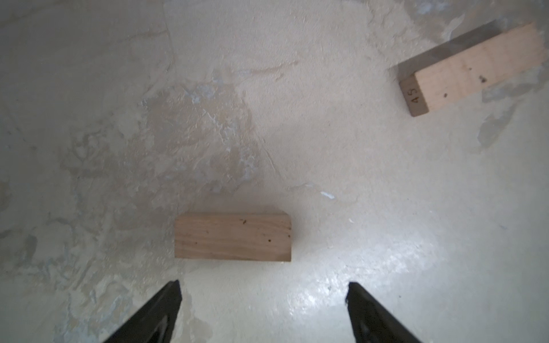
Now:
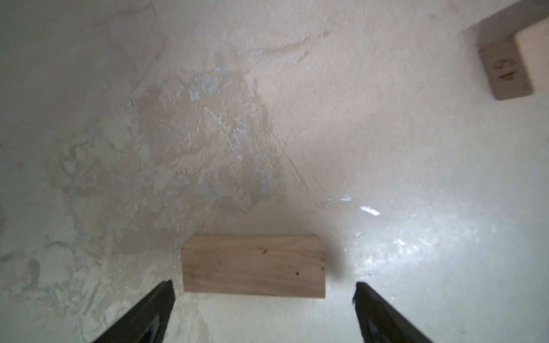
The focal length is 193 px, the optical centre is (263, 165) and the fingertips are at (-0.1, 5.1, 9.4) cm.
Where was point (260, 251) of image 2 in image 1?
[240, 221]
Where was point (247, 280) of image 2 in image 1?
[228, 246]
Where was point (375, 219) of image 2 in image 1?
[331, 201]
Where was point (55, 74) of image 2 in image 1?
[79, 75]
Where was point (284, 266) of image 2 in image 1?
[259, 234]
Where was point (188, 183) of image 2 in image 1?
[184, 169]
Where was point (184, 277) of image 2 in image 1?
[175, 248]
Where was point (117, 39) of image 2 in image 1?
[136, 53]
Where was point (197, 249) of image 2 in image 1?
[188, 220]
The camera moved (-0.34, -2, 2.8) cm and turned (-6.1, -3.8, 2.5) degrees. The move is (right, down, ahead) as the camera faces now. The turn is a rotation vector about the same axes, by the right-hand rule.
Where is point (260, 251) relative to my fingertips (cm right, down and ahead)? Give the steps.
Match in image 1: (240, 221)
Lens distortion: small
Corrected for the turn = (240, 221) rotated by (6.1, 3.8, -2.5) degrees = (255, 200)
Disparity in y = 200 - 251 = -51 px
Pixels from centre = 200 - 165 = 35 px
Depth = (focal length * move down - pixels from centre * move ahead) / disparity = (193 * (-2) - 35 * 2.8) / (-51) = (-386 - 98) / (-51) = -484 / (-51) = 9.5 cm
Right of the camera ≈ -0.2 cm
Down from the camera ≈ 3.9 cm
From the fingertips = (right, down, depth) - fingertips = (-0.2, 3.9, 9.5) - (-0.1, 5.1, 9.4) = (-0.1, -1.2, 0.1) cm
Would the fingertips close on that exact spot? maybe
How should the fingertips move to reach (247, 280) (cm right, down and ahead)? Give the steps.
Match in image 1: (228, 246)
Lens distortion: small
Corrected for the turn = (228, 246) rotated by (6.1, 3.8, -2.5) degrees = (245, 223)
Disparity in y = 223 - 280 = -57 px
Pixels from centre = 223 - 165 = 58 px
Depth = (focal length * move down - pixels from centre * move ahead) / disparity = (193 * (-2) - 58 * 2.8) / (-57) = (-386 - 162.4) / (-57) = -548.4 / (-57) = 9.6 cm
Right of the camera ≈ -0.8 cm
Down from the camera ≈ 5.4 cm
From the fingertips = (right, down, depth) - fingertips = (-0.8, 5.4, 9.6) - (-0.1, 5.1, 9.4) = (-0.7, 0.3, 0.2) cm
Would the fingertips close on that exact spot? yes
